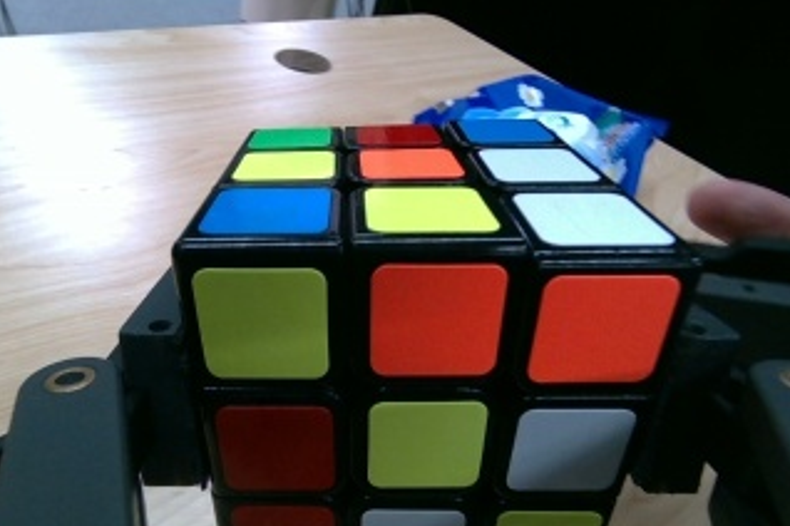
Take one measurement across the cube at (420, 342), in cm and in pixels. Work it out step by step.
True span ~ 5.9 cm
Edges: (187, 342), (667, 342)
Span in the image = 667 - 187 = 480 px
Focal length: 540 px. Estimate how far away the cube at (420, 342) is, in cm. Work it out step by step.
Depth = focal length * true span / span in the image = 540 * 5.9 / 480 = 6.6 cm
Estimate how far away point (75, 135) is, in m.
0.319
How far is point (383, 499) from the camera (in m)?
0.077
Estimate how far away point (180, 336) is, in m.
0.073
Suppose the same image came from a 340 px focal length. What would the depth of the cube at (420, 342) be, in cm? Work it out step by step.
Depth = focal length * true span / span in the image = 340 * 5.9 / 480 = 4.2 cm
